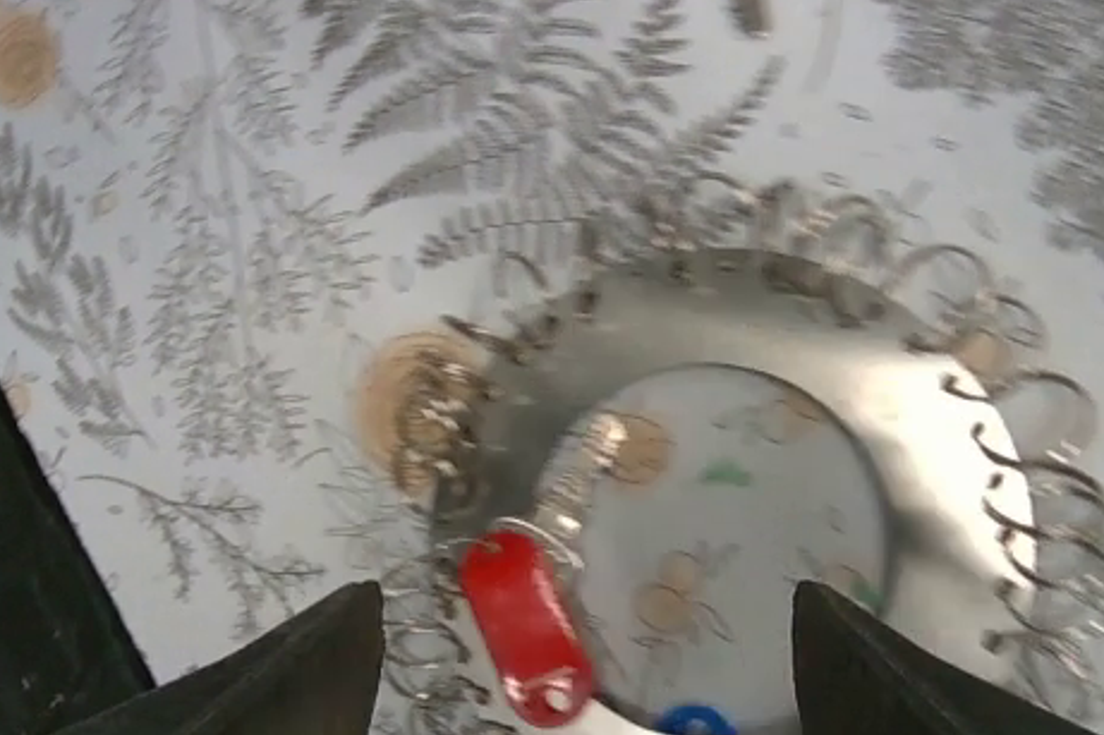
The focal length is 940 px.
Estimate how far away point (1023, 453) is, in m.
0.199
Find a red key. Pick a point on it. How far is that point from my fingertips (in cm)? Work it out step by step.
Where the fingertips would meet: pixel (583, 608), depth ≈ 14.9 cm
Red key: pixel (547, 669), depth ≈ 22.5 cm
Forward = object depth - fingertip depth = 22.5 - 14.9 = 7.6 cm
Right of the fingertips ≈ -0.9 cm
Down from the fingertips ≈ 2.4 cm
Straight-line distance = √(forward² + right² + down²) = √(7.6² + (-0.9)² + 2.4²) = 8.0 cm
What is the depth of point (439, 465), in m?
0.239
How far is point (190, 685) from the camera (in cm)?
9.9
